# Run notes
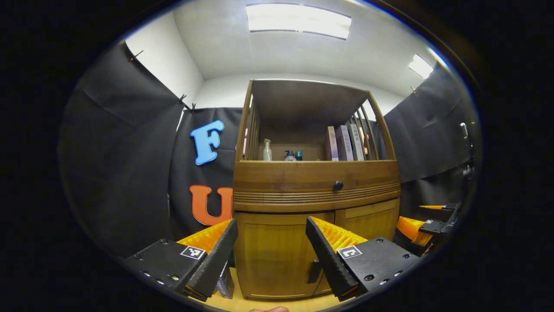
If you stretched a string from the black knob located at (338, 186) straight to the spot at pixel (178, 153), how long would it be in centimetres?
88.8 cm.
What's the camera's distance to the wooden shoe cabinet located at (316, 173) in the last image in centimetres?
34.2 cm.
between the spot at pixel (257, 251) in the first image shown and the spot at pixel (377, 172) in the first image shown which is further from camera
The spot at pixel (377, 172) in the first image shown.
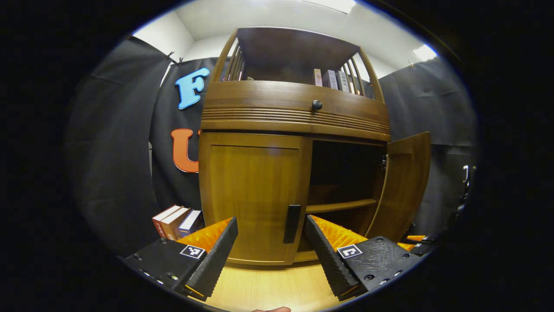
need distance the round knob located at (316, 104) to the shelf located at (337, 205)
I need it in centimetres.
30.7 cm.
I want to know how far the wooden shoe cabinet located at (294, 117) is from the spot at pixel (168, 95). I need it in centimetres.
85.0 cm.
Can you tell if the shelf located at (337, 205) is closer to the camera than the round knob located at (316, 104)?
No.
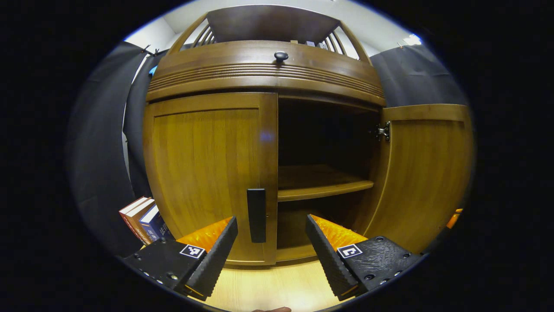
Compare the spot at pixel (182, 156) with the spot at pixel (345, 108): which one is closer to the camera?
The spot at pixel (182, 156).
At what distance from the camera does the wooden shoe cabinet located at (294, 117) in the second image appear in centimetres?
30.0 cm.
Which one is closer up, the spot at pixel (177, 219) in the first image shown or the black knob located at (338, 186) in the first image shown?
The black knob located at (338, 186) in the first image shown.
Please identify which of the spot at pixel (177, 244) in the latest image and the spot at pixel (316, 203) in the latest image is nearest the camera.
The spot at pixel (177, 244) in the latest image.
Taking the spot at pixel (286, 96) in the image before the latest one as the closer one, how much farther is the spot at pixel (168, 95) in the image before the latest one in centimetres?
29.7 cm.
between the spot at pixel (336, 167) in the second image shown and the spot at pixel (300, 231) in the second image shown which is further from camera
The spot at pixel (336, 167) in the second image shown.
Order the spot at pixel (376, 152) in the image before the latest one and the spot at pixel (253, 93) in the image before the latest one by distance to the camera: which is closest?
The spot at pixel (253, 93) in the image before the latest one.
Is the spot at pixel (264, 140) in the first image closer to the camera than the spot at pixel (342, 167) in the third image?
No.
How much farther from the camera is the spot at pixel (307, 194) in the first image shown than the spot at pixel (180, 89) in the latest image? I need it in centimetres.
15.6 cm.
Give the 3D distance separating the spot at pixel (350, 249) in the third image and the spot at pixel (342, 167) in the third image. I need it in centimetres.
39.5 cm.
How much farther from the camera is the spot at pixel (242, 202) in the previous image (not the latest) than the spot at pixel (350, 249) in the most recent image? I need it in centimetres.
25.5 cm.
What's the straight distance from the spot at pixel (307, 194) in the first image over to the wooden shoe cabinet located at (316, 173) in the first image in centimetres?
6.7 cm.
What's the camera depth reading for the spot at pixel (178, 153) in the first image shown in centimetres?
73.0 cm.
